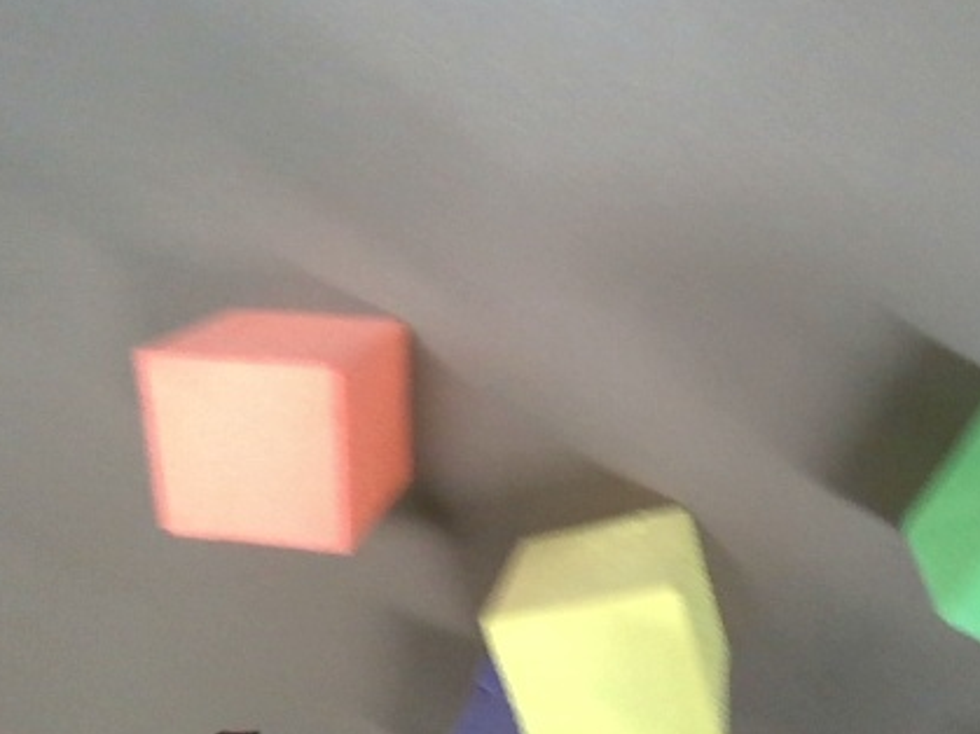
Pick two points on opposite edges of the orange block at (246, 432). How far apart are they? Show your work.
Physical size: about 8.4 cm
Edge pixels: (146, 432), (410, 432)
Size in the image = 410 - 146 = 264 px
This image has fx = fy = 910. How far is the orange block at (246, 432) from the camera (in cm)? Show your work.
Depth = focal length * physical size / size in the image = 910 * 8.4 / 264 = 29.0 cm
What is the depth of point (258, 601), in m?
0.36
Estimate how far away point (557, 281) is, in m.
0.30
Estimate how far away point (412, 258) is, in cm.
30.5
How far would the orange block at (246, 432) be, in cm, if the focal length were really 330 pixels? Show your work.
Depth = focal length * physical size / size in the image = 330 * 8.4 / 264 = 10.5 cm
